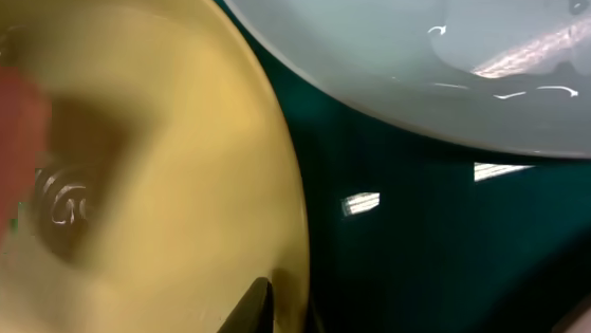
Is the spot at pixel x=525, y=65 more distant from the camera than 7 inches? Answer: No.
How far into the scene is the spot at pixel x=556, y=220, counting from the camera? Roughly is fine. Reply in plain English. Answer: 3 inches, roughly.
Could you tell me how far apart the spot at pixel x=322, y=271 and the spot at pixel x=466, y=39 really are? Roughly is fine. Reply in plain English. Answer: My estimate is 3 inches.
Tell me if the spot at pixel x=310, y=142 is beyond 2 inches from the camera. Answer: Yes.
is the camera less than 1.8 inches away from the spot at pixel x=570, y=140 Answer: No.
